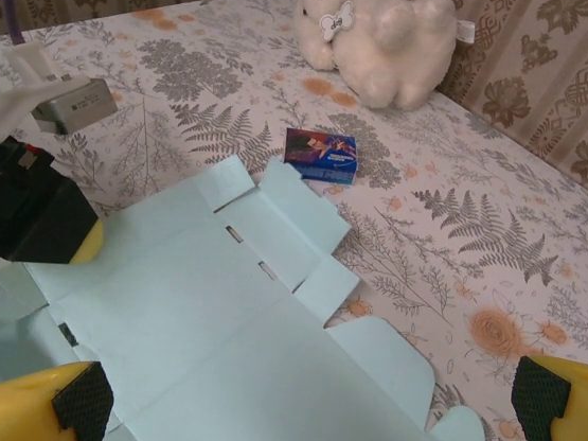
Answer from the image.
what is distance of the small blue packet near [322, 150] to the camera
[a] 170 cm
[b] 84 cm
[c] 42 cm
c
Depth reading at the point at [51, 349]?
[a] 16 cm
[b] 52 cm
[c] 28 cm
c
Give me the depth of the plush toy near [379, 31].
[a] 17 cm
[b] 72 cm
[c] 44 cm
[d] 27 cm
c
